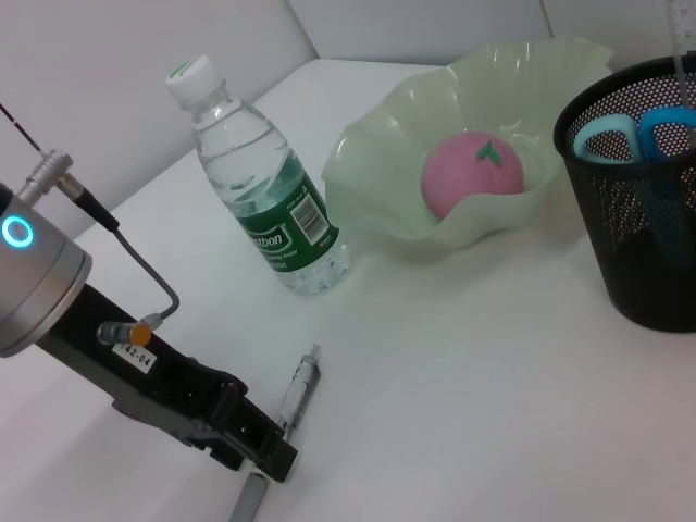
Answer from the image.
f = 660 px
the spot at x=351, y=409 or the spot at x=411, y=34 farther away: the spot at x=411, y=34
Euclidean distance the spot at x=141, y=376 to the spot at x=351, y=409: 5.1 inches
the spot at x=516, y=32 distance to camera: 22.9 inches
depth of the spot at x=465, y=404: 13.6 inches
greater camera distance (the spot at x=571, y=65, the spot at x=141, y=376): the spot at x=571, y=65
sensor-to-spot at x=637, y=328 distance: 13.0 inches
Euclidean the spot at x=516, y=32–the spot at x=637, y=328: 13.5 inches
